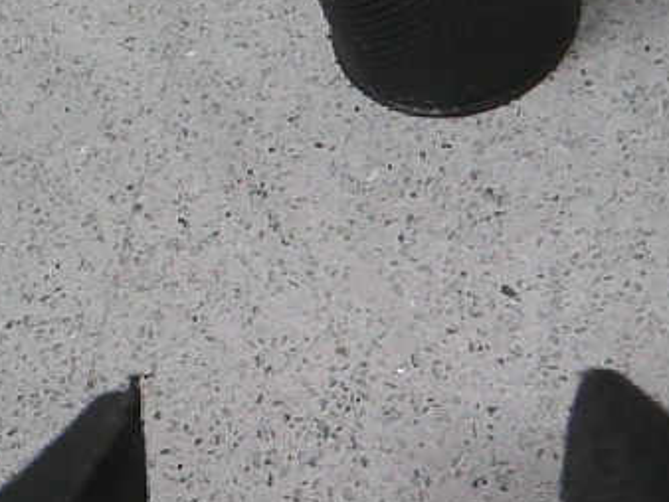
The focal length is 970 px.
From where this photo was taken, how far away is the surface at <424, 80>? 28.8 cm
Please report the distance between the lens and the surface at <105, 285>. 30.6 cm
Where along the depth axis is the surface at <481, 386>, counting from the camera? 26.3 cm
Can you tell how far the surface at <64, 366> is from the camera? 29.7 cm
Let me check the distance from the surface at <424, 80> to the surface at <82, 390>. 13.7 cm
